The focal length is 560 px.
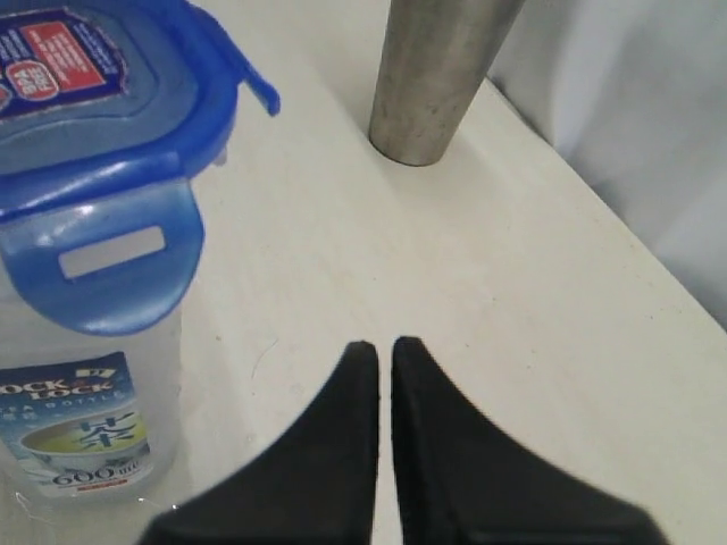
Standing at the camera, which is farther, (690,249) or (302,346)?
(690,249)

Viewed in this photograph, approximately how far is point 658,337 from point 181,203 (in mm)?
343

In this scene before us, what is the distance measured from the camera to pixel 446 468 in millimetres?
68

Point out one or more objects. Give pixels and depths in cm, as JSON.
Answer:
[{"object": "lid", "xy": [90, 102], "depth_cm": 11.8}, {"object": "metal cup", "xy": [437, 68], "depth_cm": 35.6}]

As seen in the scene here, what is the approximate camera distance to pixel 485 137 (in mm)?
468

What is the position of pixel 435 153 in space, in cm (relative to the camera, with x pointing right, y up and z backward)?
(5.4, 7.1, -41.8)

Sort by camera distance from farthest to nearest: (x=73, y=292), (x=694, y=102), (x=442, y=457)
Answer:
1. (x=694, y=102)
2. (x=73, y=292)
3. (x=442, y=457)

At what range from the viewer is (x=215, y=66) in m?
0.132

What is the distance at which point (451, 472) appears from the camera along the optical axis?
66 mm

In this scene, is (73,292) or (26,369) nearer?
(73,292)

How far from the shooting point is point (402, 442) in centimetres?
9.7

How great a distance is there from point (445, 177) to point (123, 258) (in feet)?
1.101

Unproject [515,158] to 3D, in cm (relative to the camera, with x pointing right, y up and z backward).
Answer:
(12.4, 7.4, -45.8)

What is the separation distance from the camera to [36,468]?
0.601 ft

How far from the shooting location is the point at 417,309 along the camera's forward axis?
0.331 meters

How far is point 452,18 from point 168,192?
266 millimetres

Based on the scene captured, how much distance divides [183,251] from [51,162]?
2.8 centimetres

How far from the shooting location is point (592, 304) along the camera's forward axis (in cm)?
36.8
